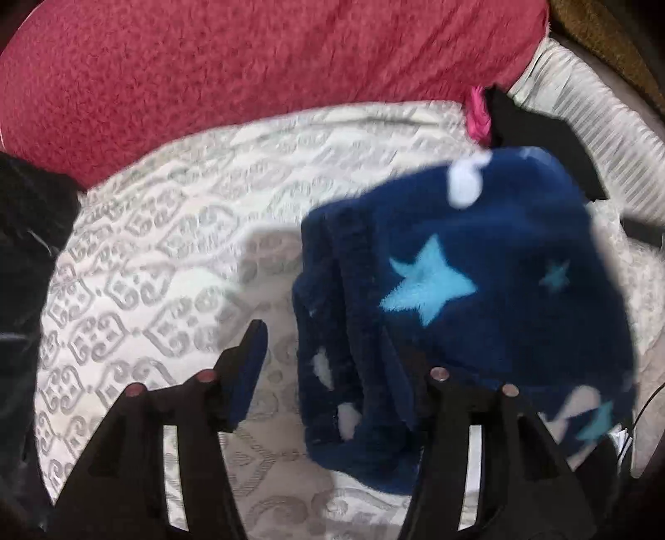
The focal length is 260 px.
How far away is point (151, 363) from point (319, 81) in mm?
425

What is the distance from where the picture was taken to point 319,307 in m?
0.15

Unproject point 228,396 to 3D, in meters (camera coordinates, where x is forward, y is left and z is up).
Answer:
(0.070, 0.030, -0.041)

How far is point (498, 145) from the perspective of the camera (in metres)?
0.30

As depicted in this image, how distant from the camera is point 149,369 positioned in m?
0.18

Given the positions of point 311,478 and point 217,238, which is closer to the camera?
point 311,478

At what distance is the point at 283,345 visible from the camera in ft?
0.64

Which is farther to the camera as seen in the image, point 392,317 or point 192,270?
point 192,270

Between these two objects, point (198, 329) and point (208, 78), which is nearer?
point (198, 329)

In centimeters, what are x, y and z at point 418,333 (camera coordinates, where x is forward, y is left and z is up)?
(11.8, -4.7, -3.2)

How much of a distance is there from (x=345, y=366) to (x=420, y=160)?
0.28m

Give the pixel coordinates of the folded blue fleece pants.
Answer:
(477, 299)

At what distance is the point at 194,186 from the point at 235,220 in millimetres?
96

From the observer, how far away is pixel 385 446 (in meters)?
0.10

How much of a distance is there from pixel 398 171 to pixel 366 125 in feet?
0.35

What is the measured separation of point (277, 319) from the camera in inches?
8.11

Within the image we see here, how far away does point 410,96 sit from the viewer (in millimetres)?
362

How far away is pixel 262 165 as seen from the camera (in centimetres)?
30.0

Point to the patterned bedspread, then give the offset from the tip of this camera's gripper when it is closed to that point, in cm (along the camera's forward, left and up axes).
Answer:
(167,249), offset (11.9, 17.6, 5.5)
